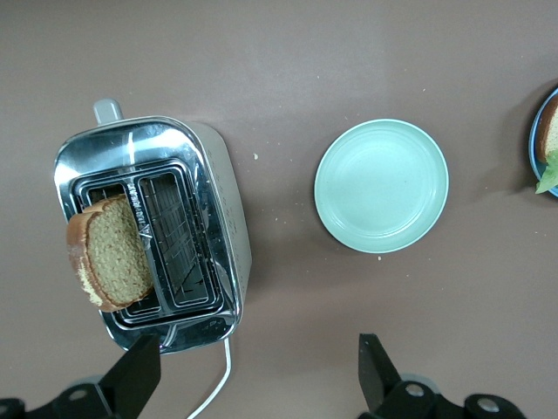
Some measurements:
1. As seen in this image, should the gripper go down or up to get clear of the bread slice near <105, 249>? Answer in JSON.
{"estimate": "down"}
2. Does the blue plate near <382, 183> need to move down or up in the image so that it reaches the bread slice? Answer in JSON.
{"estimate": "down"}
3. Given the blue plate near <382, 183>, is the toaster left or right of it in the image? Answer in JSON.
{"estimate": "left"}
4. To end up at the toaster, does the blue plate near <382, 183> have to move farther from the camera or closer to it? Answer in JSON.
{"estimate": "closer"}
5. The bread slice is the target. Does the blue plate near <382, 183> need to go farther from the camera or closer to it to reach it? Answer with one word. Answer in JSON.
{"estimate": "closer"}
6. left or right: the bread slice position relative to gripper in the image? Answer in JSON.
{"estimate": "left"}
